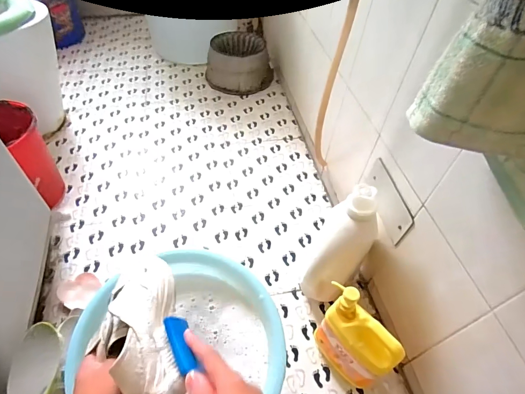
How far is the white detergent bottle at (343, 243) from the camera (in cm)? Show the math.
Endpoints: (373, 186), (315, 300)
Actual size ≈ 27.8 cm
Apparent size = √((373 - 315)² + (300 - 186)²) = 128 px
Focal length ≈ 330 px
Depth = focal length × actual size / apparent size = 330 × 27.8 / 128 = 71.7 cm
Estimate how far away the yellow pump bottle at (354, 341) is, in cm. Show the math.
Endpoints: (331, 282), (398, 365)
Actual size ≈ 22.1 cm
Apparent size = √((398 - 331)² + (365 - 282)²) = 107 px
Depth = focal length × actual size / apparent size = 330 × 22.1 / 107 = 68.2 cm
